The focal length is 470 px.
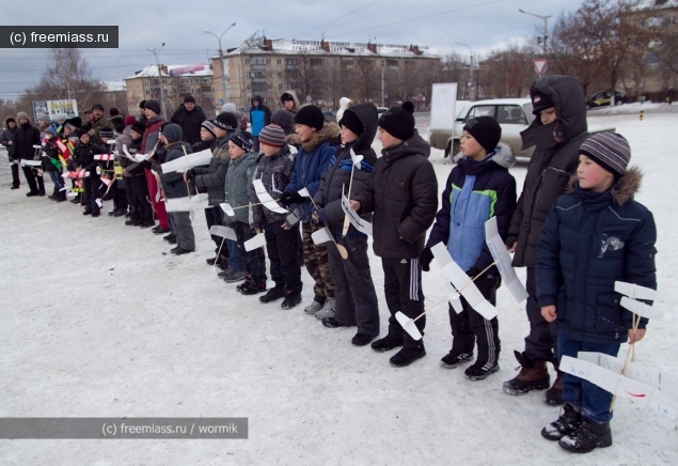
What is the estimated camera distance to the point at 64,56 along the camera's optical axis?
43.7 metres

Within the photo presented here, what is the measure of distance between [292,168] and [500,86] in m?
57.1

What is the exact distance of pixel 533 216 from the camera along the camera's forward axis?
2.89m

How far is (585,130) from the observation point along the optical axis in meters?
2.85

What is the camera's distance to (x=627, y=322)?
7.99 ft

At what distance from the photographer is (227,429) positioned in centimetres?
299

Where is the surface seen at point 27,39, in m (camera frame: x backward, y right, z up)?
(-11.69, -7.81, 4.85)

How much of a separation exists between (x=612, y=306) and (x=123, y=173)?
25.7 feet

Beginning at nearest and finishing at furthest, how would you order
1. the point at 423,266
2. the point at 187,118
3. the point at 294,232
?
the point at 423,266 < the point at 294,232 < the point at 187,118

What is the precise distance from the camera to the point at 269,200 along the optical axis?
14.9 ft

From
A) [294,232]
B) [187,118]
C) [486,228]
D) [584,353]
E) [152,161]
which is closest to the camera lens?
[584,353]

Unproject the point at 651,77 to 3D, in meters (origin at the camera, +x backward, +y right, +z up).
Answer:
(-46.53, 31.19, 15.49)

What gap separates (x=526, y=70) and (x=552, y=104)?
50264 millimetres

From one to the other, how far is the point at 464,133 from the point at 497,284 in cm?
108

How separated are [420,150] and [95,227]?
300 inches

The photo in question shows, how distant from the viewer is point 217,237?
21.4 ft

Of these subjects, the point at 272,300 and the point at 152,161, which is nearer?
the point at 272,300

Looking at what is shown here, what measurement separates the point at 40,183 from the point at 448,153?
11599mm

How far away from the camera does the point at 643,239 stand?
2.31 metres

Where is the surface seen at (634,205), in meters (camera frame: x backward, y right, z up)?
(-2.33, 1.48, 0.14)

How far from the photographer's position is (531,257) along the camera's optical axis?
2918mm

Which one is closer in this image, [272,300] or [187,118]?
[272,300]

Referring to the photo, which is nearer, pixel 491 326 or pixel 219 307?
pixel 491 326
